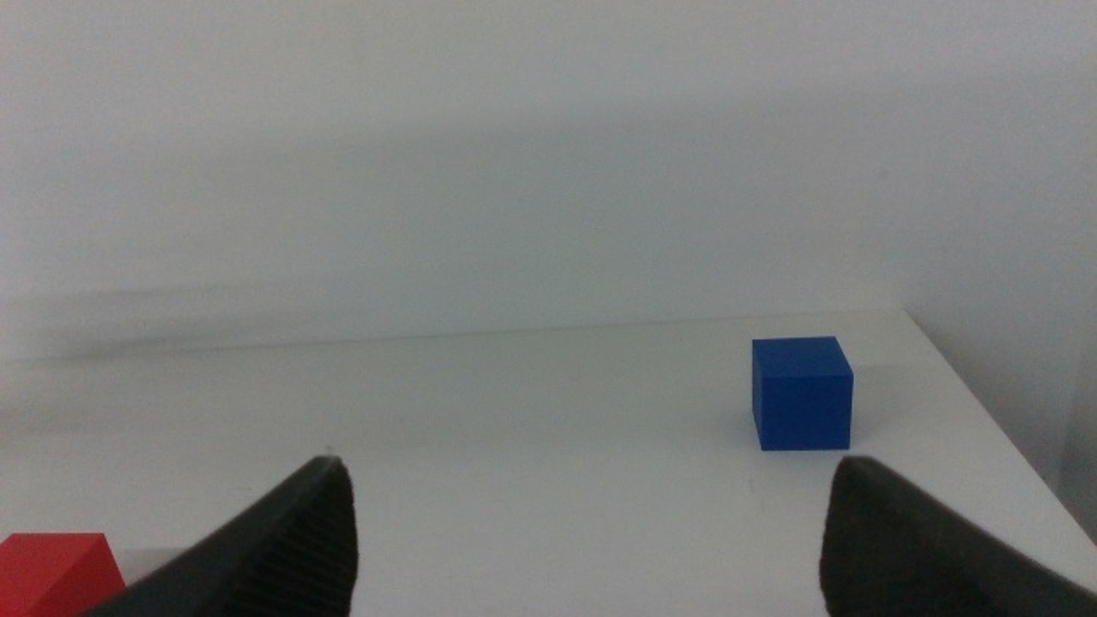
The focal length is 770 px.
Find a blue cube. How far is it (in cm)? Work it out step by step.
Pixel: (801, 367)
Opposite edges: (803, 338), (803, 449)
Apparent size = 449 − 338 = 111 px
Actual size ≈ 6.7 cm
Depth = focal length × actual size ÷ apparent size = 770 × 6.7 ÷ 111 = 46.5 cm
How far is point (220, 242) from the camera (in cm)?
66.9
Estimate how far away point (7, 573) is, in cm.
34.1
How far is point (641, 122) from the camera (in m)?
0.595
